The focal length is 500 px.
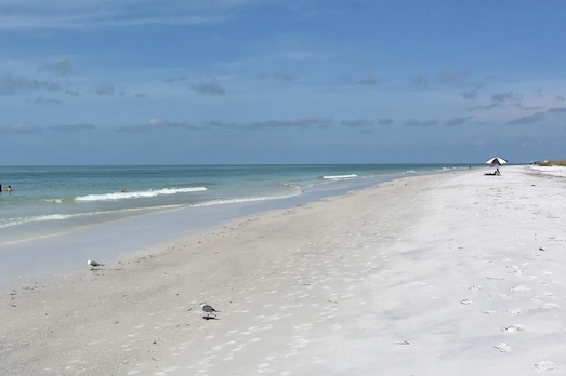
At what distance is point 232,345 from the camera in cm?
644

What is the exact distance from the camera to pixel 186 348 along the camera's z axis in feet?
21.4

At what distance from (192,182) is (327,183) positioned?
19599mm

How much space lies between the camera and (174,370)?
19.1ft

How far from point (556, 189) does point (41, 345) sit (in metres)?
22.9

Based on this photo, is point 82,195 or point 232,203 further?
point 82,195

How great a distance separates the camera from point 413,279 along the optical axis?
8.32 meters

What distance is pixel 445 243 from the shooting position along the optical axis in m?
10.9

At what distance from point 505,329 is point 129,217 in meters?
20.6

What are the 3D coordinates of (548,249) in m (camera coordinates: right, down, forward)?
(4.63, 1.07, 9.07)

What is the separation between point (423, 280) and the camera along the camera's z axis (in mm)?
8117

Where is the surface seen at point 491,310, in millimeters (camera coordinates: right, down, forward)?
(2449, 1443, 6071)

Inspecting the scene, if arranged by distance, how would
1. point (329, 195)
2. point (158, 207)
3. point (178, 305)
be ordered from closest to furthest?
point (178, 305), point (158, 207), point (329, 195)

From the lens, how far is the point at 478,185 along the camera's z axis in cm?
3038

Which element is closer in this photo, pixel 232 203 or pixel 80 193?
pixel 232 203

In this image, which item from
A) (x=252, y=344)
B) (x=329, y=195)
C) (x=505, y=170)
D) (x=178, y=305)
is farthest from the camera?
(x=505, y=170)

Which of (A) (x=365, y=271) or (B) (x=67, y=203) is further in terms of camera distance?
(B) (x=67, y=203)

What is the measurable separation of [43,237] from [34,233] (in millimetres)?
1056

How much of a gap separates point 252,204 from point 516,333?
83.7 ft

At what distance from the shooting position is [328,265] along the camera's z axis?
10804 millimetres

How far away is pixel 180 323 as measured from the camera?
7.60m

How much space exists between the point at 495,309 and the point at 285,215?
1646 centimetres

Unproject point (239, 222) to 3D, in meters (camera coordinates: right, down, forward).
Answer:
(-1.80, 1.41, 20.87)
